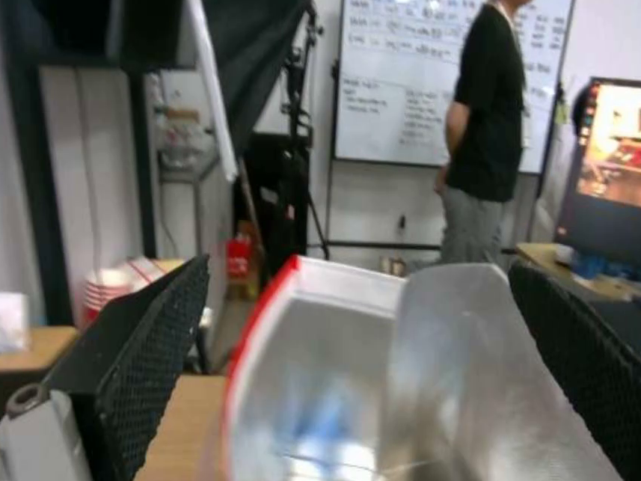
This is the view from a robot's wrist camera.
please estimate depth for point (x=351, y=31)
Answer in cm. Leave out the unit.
226.3
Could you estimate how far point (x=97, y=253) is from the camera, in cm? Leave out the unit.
103.5
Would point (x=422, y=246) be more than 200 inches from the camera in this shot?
No
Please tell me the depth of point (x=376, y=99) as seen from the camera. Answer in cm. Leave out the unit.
237.3
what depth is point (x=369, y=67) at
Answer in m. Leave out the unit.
2.321
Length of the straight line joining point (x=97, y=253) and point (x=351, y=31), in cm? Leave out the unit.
178.7
